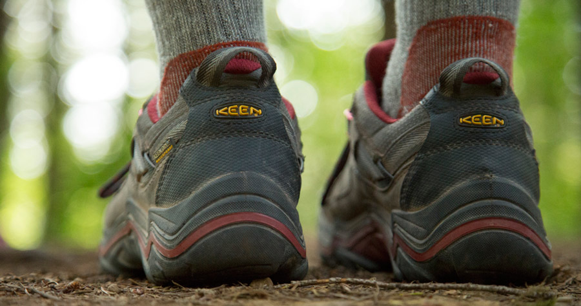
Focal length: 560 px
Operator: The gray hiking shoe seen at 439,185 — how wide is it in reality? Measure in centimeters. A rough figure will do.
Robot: About 11 cm across.
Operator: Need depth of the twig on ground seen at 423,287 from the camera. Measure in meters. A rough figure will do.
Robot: 0.25 m.
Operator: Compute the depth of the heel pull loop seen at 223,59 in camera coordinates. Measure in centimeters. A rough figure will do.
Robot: 28 cm, roughly.
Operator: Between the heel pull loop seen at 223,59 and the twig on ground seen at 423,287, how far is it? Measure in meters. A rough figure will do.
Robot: Close to 0.14 m.
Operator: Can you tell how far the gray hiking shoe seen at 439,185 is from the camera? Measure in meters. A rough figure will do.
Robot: Looks like 0.29 m.
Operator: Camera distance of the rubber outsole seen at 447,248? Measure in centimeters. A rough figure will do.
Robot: I'd say 28 cm.
